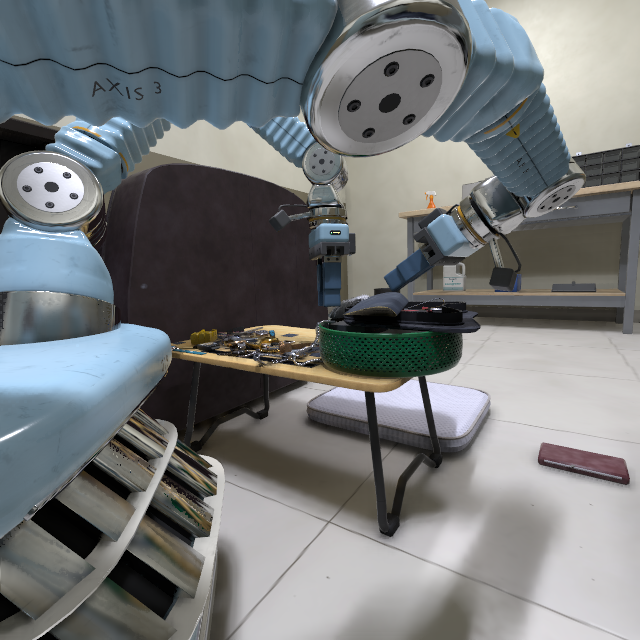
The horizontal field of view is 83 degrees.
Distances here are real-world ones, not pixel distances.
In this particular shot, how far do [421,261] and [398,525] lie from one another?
1.432 ft

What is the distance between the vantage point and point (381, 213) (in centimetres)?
357.9

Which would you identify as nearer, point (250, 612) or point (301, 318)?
point (250, 612)

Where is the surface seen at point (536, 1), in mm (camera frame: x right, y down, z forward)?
(1605, -2361, 2676)

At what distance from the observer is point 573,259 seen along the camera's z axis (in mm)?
2744

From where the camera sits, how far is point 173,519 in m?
0.362

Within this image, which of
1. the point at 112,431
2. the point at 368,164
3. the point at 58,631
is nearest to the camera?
the point at 58,631

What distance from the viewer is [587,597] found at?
470 millimetres

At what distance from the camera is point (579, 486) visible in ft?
2.311

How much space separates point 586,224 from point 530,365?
1640 millimetres

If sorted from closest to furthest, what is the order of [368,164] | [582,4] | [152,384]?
1. [152,384]
2. [582,4]
3. [368,164]

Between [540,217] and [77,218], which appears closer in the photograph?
[77,218]

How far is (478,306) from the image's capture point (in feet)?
10.411

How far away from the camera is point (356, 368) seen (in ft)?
1.745

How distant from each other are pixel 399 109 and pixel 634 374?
5.554 feet

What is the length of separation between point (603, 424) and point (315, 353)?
0.845 meters

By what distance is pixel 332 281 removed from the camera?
0.603 m

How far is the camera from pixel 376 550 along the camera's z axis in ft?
1.843

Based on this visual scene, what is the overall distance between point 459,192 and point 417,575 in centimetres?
320.2

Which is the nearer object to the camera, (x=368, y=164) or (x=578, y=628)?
(x=578, y=628)

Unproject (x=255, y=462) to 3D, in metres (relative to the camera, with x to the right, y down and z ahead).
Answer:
(-0.150, 0.332, 0.840)

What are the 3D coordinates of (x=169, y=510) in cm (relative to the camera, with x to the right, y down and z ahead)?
(-15.0, 19.0, 36.0)

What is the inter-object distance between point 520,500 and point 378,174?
11.092ft
